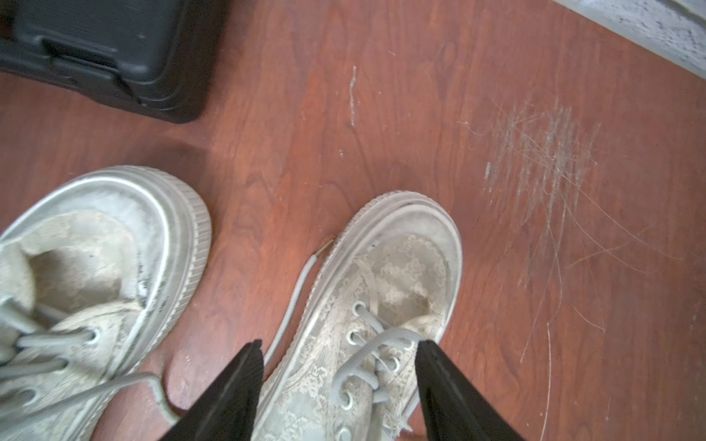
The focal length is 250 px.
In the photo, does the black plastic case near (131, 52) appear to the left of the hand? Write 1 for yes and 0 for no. 1
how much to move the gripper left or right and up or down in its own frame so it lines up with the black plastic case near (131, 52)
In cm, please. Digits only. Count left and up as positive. [11.2, 10.2]
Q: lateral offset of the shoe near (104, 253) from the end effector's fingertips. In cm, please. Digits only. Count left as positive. 14.1
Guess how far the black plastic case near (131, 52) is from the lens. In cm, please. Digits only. 13.0
